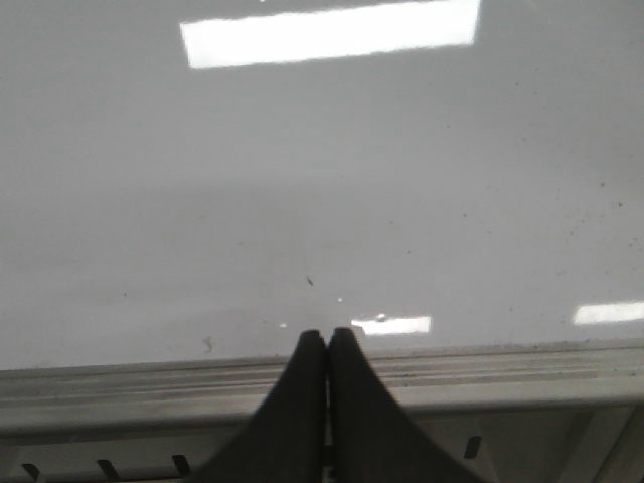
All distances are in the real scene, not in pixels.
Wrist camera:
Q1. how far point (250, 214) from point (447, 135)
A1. 82 mm.

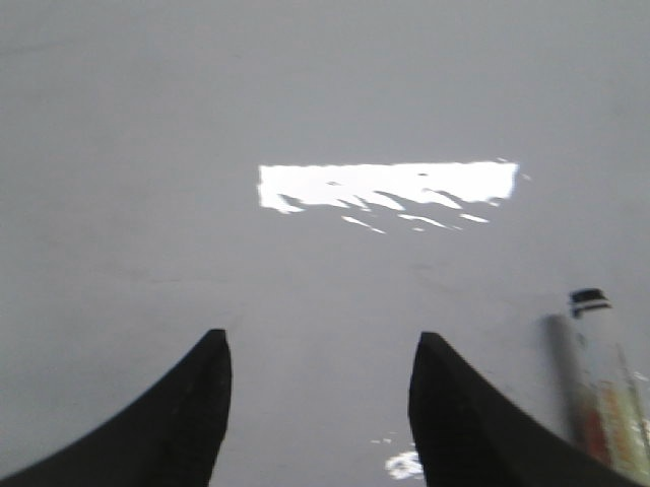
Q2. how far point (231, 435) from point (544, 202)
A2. 185 mm.

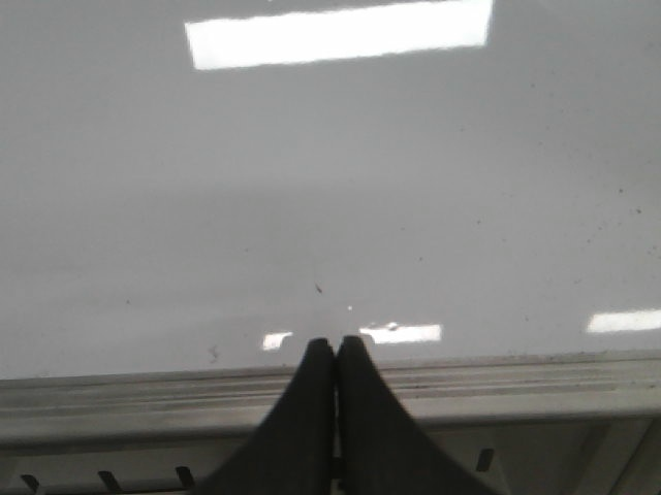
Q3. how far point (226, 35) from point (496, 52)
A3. 99 mm.

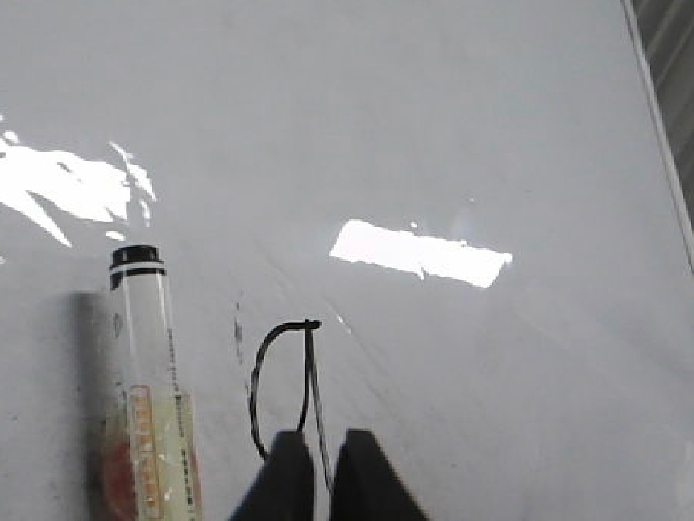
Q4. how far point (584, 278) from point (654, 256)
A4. 142 mm.

